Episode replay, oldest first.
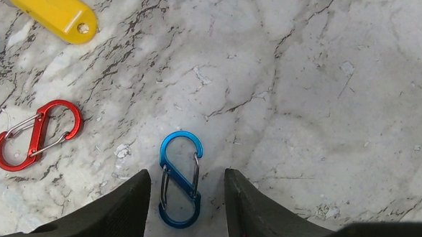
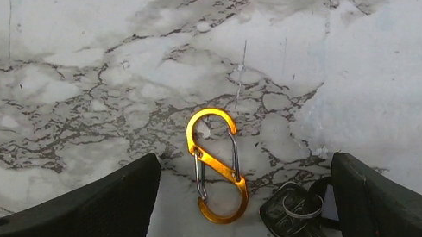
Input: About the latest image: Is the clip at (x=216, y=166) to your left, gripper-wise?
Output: yes
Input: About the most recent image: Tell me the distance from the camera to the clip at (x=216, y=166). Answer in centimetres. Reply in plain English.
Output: The distance between the lens and the clip at (x=216, y=166) is 15.1 cm.
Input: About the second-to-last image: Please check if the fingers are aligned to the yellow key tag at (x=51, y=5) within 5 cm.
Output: no
